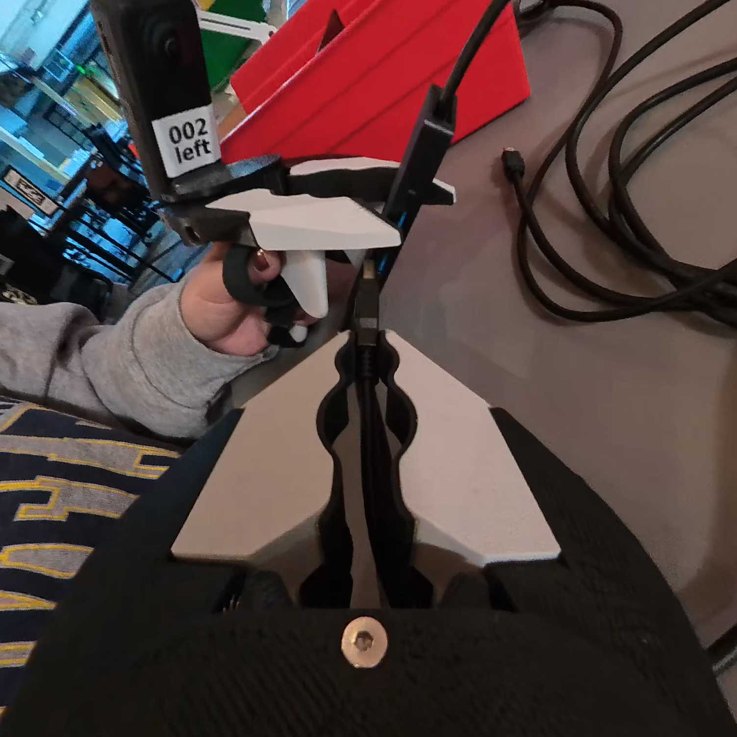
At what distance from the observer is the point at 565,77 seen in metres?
0.256

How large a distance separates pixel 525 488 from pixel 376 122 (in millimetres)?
281

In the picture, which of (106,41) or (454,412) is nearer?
(454,412)

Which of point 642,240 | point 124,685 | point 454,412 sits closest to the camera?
point 124,685

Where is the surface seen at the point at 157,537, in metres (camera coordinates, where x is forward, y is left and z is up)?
(0.067, 0.036, -0.029)

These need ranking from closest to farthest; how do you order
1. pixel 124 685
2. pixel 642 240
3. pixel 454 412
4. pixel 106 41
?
pixel 124 685
pixel 454 412
pixel 642 240
pixel 106 41

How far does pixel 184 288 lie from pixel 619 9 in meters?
0.335

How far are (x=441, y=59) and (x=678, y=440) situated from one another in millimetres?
249

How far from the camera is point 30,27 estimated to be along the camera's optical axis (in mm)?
4902

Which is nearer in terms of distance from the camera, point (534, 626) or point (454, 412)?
point (534, 626)

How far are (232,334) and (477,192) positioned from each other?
184 mm

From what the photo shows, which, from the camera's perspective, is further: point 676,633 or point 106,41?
point 106,41

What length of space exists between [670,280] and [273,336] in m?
0.219

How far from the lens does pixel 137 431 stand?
0.325 m

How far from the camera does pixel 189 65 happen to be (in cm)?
20.3

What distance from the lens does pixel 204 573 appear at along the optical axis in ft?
0.203

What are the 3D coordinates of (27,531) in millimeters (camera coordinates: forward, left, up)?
(222, 192, -91)

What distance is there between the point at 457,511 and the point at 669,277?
137mm

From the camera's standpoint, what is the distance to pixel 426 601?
14.0 centimetres

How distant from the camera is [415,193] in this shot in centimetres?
14.4

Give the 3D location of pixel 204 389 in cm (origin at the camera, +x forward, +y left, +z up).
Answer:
(30.0, 12.6, -1.6)

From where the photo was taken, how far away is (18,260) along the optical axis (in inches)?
85.32

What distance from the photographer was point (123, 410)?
1.012 feet
